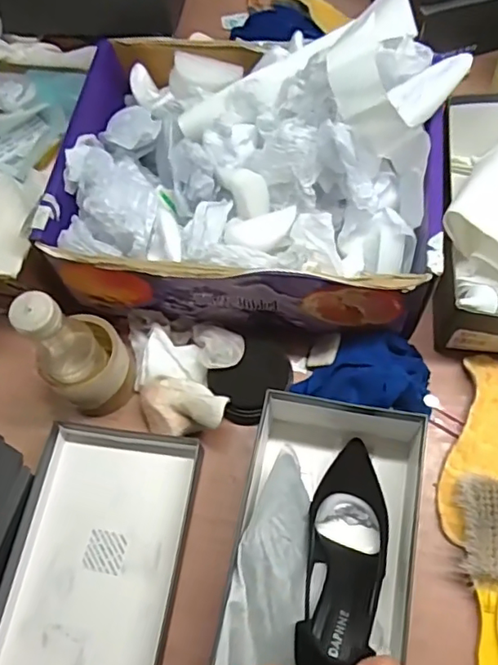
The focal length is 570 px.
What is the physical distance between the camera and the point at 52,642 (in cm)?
54.2

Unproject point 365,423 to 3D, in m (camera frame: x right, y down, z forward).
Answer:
(0.124, 0.097, 0.602)

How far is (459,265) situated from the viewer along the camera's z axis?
24.17 inches

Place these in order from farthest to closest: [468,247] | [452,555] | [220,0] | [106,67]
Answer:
[220,0] → [106,67] → [468,247] → [452,555]

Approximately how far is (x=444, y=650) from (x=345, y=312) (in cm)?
34.1

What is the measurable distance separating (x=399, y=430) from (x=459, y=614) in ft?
0.603

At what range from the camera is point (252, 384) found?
621mm

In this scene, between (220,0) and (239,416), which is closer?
(239,416)

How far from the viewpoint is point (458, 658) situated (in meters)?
0.513

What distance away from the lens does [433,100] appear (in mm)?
592

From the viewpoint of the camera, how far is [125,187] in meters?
0.638

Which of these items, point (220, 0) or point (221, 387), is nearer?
point (221, 387)

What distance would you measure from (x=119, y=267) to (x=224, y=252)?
0.349 feet

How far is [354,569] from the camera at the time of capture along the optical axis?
1.732ft

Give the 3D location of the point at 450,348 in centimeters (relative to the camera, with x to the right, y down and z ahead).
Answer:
(22.9, 1.8, 64.4)

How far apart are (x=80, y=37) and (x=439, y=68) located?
1.544 ft

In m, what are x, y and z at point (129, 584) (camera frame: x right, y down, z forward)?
(-0.119, 0.251, 0.561)

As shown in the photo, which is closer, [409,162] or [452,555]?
[452,555]

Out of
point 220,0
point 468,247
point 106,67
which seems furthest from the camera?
point 220,0

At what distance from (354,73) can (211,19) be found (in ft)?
1.739

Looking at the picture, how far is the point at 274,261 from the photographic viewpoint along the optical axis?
0.593 meters

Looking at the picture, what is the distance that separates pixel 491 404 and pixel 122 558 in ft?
1.375

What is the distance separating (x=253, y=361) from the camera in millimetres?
629
